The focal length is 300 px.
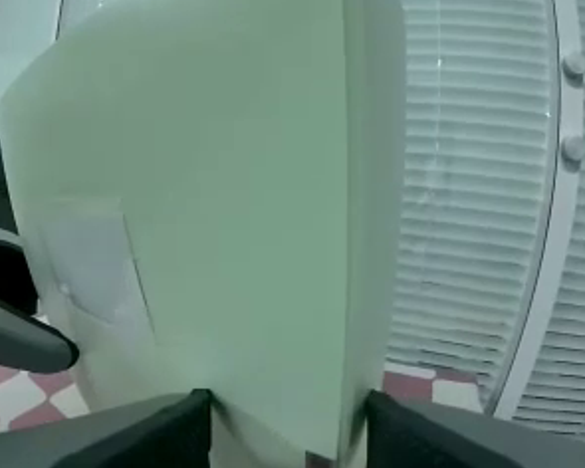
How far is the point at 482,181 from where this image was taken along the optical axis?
37.5 cm

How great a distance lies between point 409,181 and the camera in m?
0.413

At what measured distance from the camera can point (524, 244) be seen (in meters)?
0.366

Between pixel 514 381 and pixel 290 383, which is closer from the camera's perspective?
pixel 290 383

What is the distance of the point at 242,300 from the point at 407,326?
42.8 cm

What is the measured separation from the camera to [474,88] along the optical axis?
1.167 feet

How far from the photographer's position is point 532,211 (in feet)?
1.163

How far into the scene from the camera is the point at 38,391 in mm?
300

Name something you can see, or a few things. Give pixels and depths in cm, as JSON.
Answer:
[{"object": "box", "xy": [225, 215], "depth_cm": 8.2}]

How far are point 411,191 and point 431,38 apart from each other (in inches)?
8.75

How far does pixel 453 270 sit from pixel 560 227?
0.519 ft

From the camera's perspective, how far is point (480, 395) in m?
0.415

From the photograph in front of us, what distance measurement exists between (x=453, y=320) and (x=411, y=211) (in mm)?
180

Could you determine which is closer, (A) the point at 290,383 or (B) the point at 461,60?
(A) the point at 290,383

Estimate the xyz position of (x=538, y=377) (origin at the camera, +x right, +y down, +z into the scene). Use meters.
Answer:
(0.381, 0.218, 0.361)

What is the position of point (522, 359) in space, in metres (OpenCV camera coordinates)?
(0.336, 0.180, 0.356)

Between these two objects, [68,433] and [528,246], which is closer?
[68,433]

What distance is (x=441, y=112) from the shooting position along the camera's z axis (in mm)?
379
